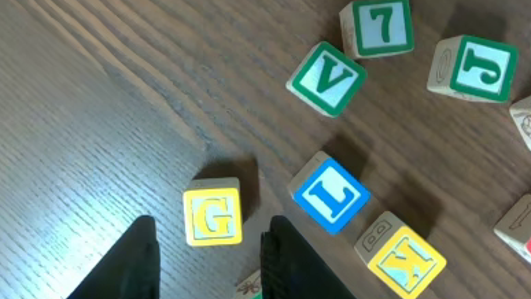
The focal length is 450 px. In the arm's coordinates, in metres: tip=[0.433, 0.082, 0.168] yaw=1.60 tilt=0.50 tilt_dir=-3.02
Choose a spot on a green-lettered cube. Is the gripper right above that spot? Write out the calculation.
Green-lettered cube: at (329, 76)
Spot straight below the gripper: (219, 152)
Gap right in the picture ≈ 0.058 m
Gap up in the picture ≈ 0.044 m
Picture right, in the arm's axes = (cos(yaw), sin(yaw)) = (cos(1.60), sin(1.60)) = (-0.029, 1.000)
Picture up, in the arm's axes = (-sin(yaw), cos(yaw)) = (-1.000, -0.029)
Move = gap right × picture right + gap up × picture up = 0.058 × (-0.029, 1.000) + 0.044 × (-1.000, -0.029) = (-0.046, 0.057) m
Goal = tip + move = (0.433, 0.082) + (-0.046, 0.057) = (0.387, 0.139) m
Length of the move = √((-0.046)² + 0.057²) = 0.073 m
Lined up (within 0.02 m)? 0.073 ≥ 0.02, so no
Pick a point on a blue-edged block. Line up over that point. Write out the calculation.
Blue-edged block: at (329, 194)
Spot straight below the gripper: (219, 152)
Gap right in the picture ≈ 0.059 m
Gap up in the picture ≈ -0.018 m
Picture right, in the arm's axes = (cos(yaw), sin(yaw)) = (cos(1.60), sin(1.60)) = (-0.029, 1.000)
Picture up, in the arm's axes = (-sin(yaw), cos(yaw)) = (-1.000, -0.029)
Move = gap right × picture right + gap up × picture up = 0.059 × (-0.029, 1.000) + (-0.018) × (-1.000, -0.029) = (0.016, 0.060) m
Goal = tip + move = (0.433, 0.082) + (0.016, 0.060) = (0.449, 0.142) m
Length of the move = √(0.016² + 0.060²) = 0.062 m
Already lined up (within 0.02 m)? 0.062 ≥ 0.02, so no
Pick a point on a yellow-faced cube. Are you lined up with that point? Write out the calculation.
Yellow-faced cube: at (210, 198)
Spot straight below the gripper: (219, 152)
Gap right in the picture ≈ -0.005 m
Gap up in the picture ≈ -0.021 m
Picture right, in the arm's axes = (cos(yaw), sin(yaw)) = (cos(1.60), sin(1.60)) = (-0.029, 1.000)
Picture up, in the arm's axes = (-sin(yaw), cos(yaw)) = (-1.000, -0.029)
Move = gap right × picture right + gap up × picture up = -0.005 × (-0.029, 1.000) + (-0.021) × (-1.000, -0.029) = (0.021, -0.004) m
Goal = tip + move = (0.433, 0.082) + (0.021, -0.004) = (0.454, 0.078) m
Length of the move = √(0.021² + (-0.004)²) = 0.021 m
Lined up (within 0.02 m)? 0.021 ≥ 0.02, so no
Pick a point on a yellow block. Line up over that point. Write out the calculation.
Yellow block: at (409, 262)
Spot straight below the gripper: (219, 152)
Gap right in the picture ≈ 0.100 m
Gap up in the picture ≈ -0.053 m
Picture right, in the arm's axes = (cos(yaw), sin(yaw)) = (cos(1.60), sin(1.60)) = (-0.029, 1.000)
Picture up, in the arm's axes = (-sin(yaw), cos(yaw)) = (-1.000, -0.029)
Move = gap right × picture right + gap up × picture up = 0.100 × (-0.029, 1.000) + (-0.053) × (-1.000, -0.029) = (0.050, 0.102) m
Goal = tip + move = (0.433, 0.082) + (0.050, 0.102) = (0.483, 0.184) m
Length of the move = √(0.050² + 0.102²) = 0.114 m
Already lined up (within 0.02 m)? 0.114 ≥ 0.02, so no
